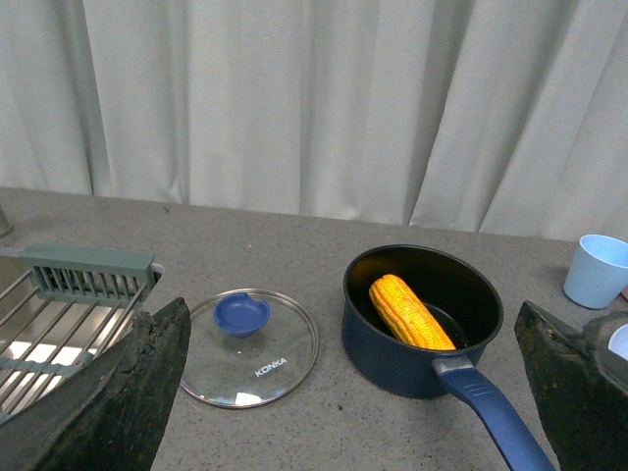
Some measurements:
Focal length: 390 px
Tell me the distance between the camera and the surface at (551, 188). Tell me briefly. It's roughly 638 mm from the lens.
How do the surface at (542, 164) and the surface at (494, 235) compare, which is closer to the camera? Tell me briefly. The surface at (542, 164) is in front.
Please verify whether the lens is less than 300 mm from the surface at (79, 209). Write 1 for yes and 0 for no. 0
